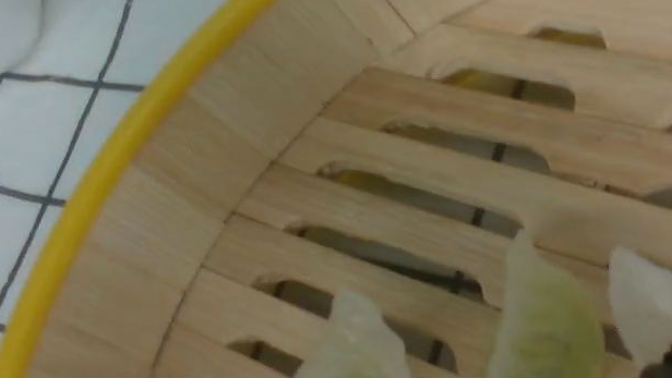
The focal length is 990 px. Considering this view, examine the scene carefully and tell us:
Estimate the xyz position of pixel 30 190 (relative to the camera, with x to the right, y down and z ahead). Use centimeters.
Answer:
(-10.0, 0.0, 32.9)

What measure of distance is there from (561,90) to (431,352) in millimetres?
65

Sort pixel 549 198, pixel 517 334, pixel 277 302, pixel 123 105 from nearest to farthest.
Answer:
pixel 517 334 → pixel 549 198 → pixel 277 302 → pixel 123 105

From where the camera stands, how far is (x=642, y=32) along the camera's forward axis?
0.202m

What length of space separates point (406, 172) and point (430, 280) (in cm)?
2.5

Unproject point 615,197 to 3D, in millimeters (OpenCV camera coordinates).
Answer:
(55, 2, 190)

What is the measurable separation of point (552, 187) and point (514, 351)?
0.039 meters

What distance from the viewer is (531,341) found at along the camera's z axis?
17.6 cm

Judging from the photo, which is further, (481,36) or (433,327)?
(481,36)

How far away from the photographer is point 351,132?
22.8cm

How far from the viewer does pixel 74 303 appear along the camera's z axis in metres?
0.207

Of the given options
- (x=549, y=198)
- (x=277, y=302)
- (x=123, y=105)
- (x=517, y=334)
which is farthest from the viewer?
(x=123, y=105)

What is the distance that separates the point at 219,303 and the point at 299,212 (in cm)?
2.7

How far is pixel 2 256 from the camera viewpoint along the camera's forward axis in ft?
1.058

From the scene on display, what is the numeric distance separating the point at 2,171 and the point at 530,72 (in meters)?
0.202

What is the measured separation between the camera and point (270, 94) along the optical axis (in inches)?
8.87

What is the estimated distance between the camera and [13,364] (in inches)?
7.69

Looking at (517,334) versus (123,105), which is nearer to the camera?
(517,334)

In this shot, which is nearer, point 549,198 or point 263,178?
point 549,198

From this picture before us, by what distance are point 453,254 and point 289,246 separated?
0.041 meters

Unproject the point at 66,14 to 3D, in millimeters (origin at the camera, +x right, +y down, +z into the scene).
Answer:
(-95, -62, 358)

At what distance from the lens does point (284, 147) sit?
0.769ft

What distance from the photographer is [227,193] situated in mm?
230
